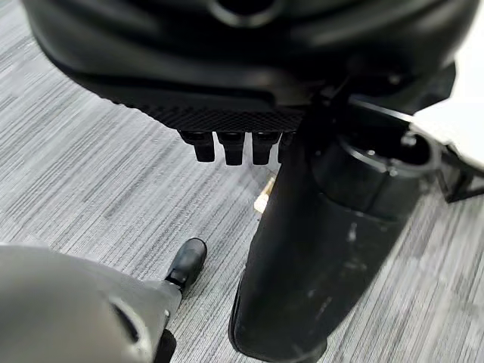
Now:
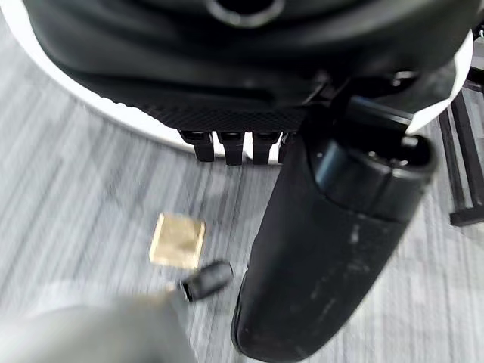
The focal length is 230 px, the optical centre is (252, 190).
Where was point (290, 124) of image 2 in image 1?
on the gripper
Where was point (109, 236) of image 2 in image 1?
[226, 176]
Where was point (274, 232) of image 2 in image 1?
on the gripper
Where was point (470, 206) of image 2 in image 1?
out of view
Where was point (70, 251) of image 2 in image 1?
[193, 176]
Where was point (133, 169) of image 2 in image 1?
hidden
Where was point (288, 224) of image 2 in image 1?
on the gripper
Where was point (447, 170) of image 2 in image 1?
out of view
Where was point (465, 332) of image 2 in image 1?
out of view
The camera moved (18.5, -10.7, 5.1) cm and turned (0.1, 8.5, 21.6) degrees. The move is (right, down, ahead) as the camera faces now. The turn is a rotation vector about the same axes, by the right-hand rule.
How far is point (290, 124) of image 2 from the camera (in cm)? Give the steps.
In image 1: it moves with the camera, so can't triangulate
Depth ≈ 7.8 cm
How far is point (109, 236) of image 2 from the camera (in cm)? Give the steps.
In image 1: (226, 176)
Lens distortion: small
Corrected for the turn = (226, 176) rotated by (-0.1, -8.5, -21.6) degrees = (188, 193)
Disparity in x = 188 - 109 = 79 px
Pixels from centre = 188 - 252 = -64 px
Depth = (focal length * move right - pixels from centre * move ahead) / disparity = (230 * 18.5 - (-64) * 5.1) / 79 = (4255 - (-326.4)) / 79 = 4581.4 / 79 = 58.0 cm
